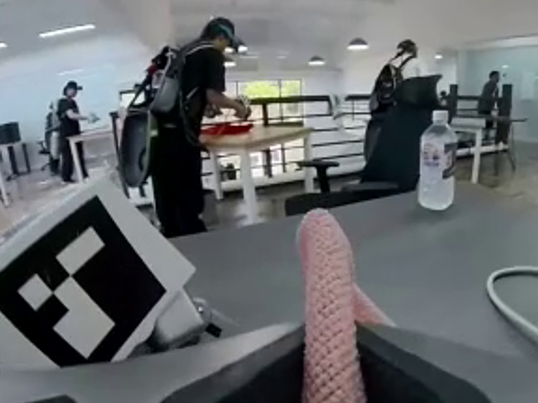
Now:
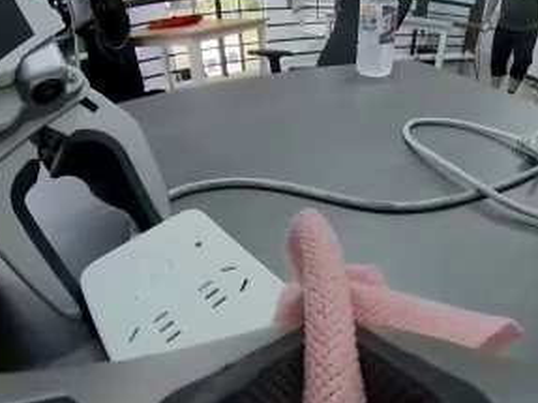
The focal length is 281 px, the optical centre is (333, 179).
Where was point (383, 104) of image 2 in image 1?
[453, 245]
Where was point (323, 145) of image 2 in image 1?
[414, 314]
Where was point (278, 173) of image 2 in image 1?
hidden
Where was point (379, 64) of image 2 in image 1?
[442, 197]
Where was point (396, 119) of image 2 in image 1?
[473, 267]
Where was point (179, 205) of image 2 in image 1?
hidden
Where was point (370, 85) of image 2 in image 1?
[436, 222]
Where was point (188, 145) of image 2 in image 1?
[274, 311]
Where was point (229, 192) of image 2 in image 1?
hidden
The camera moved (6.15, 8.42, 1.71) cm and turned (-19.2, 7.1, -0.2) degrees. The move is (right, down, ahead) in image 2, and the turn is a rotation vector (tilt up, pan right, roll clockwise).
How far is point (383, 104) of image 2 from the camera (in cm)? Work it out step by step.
Match in image 1: (453, 245)
Lens distortion: too large to triangulate
Depth by eye ≈ 43.1 cm
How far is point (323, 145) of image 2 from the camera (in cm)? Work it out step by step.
Match in image 1: (414, 314)
Lens distortion: too large to triangulate
Depth by eye ≈ 31.4 cm
